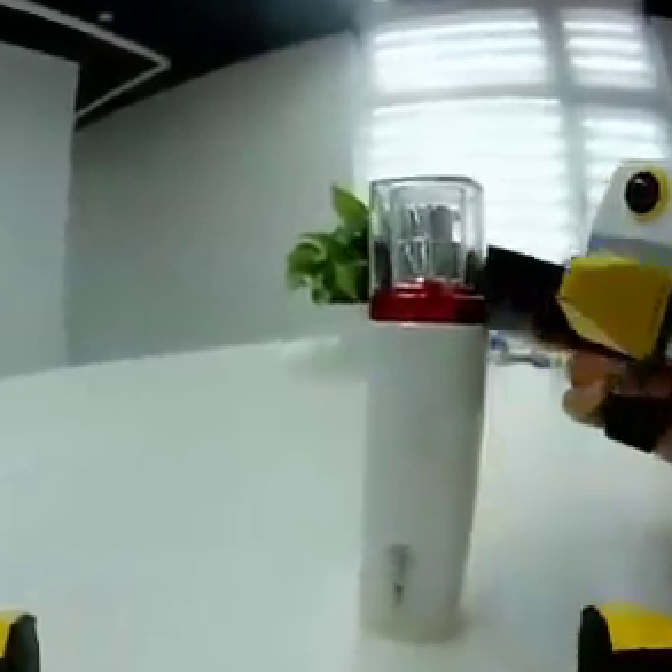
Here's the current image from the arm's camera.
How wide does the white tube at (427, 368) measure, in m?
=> Around 0.039 m.
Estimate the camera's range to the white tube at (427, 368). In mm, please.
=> Around 150 mm.
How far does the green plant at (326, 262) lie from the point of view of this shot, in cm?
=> Around 103.9 cm.
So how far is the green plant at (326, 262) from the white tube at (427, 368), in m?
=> Around 0.933 m.
